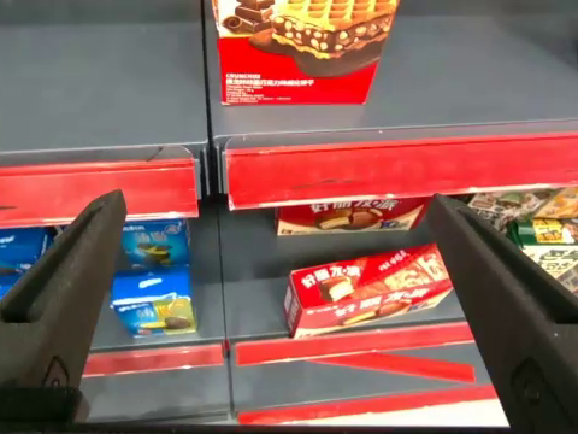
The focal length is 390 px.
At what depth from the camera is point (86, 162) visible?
16.8 cm

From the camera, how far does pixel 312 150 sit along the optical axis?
18.2cm

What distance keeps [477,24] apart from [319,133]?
0.14m

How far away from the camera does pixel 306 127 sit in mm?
185

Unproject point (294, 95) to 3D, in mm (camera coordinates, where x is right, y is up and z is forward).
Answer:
(2, 58, 189)

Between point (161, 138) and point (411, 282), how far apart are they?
0.28 metres

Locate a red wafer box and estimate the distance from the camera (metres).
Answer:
[302,48], 0.169 metres

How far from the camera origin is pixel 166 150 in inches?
6.77

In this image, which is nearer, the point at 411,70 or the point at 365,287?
the point at 411,70

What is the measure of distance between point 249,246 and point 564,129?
12.73 inches

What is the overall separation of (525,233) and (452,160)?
24.8 cm

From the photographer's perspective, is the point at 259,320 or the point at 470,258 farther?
the point at 259,320

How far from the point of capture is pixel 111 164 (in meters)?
0.17

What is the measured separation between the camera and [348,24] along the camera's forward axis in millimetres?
163

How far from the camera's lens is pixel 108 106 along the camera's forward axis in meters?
0.18

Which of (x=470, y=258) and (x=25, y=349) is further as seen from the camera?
(x=470, y=258)

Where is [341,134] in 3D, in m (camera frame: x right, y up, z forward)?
(0.024, 0.038, 0.187)

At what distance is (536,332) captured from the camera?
0.08 metres
